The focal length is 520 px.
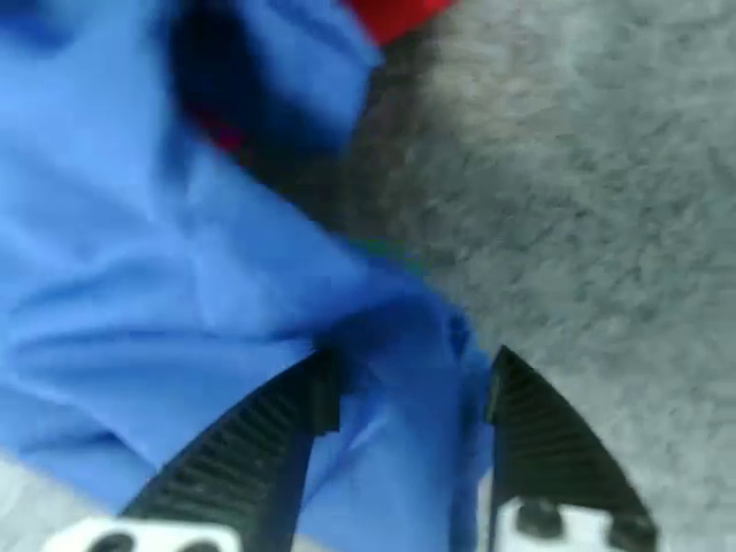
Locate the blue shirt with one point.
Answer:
[173,288]

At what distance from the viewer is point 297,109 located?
0.09 metres

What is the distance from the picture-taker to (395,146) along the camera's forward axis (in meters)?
0.14

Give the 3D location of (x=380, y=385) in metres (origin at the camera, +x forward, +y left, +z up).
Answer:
(0.124, -0.003, -0.026)

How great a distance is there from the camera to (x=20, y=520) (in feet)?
0.59

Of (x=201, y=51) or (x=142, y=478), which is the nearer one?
(x=201, y=51)

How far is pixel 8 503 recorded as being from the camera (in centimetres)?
18.0

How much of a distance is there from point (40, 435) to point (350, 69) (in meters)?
0.12

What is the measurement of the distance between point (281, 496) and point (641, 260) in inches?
3.95

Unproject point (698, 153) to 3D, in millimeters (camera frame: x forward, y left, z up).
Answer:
(122, -78, 29)

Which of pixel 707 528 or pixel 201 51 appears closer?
pixel 201 51

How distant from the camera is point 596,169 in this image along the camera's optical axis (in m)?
0.13

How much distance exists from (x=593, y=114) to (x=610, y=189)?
1.8 cm

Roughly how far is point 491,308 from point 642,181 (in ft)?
0.15

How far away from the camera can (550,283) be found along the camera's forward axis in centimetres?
13.4

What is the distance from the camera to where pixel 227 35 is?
76 millimetres

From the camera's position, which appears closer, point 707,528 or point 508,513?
point 508,513

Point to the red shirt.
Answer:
(396,15)

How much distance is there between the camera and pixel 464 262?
0.14m
